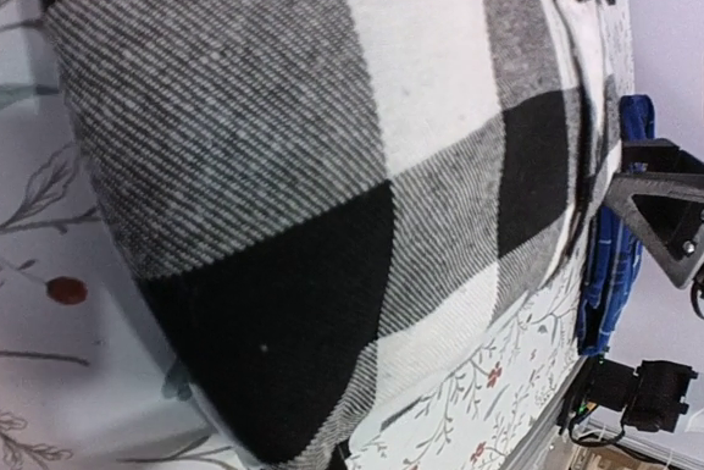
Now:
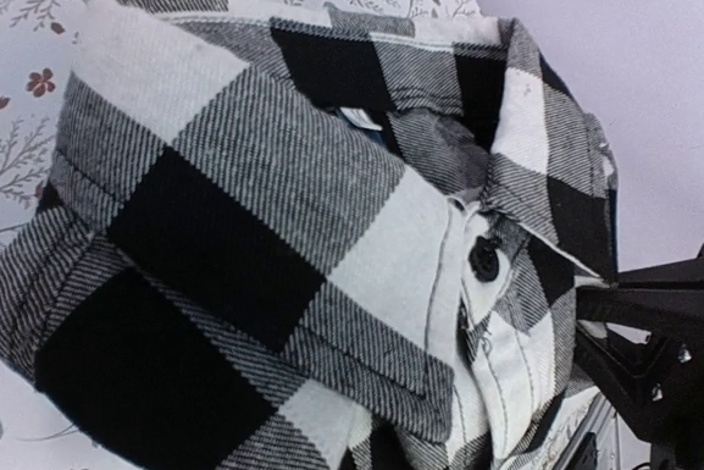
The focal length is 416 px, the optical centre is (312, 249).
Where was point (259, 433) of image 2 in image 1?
moved
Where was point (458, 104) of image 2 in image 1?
out of view
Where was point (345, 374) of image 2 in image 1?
moved
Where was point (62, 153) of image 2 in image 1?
moved
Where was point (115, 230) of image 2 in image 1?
out of view
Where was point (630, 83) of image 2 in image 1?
out of view
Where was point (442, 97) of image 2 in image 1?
out of view
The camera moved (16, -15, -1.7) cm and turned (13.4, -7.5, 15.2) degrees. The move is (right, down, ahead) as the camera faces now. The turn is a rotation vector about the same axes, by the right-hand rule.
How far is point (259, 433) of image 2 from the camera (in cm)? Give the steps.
In image 1: it moved, so can't triangulate
Depth by eye ≈ 6.6 cm
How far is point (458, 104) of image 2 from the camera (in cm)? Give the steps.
In image 1: out of view, so can't triangulate
Depth by eye ≈ 13.5 cm
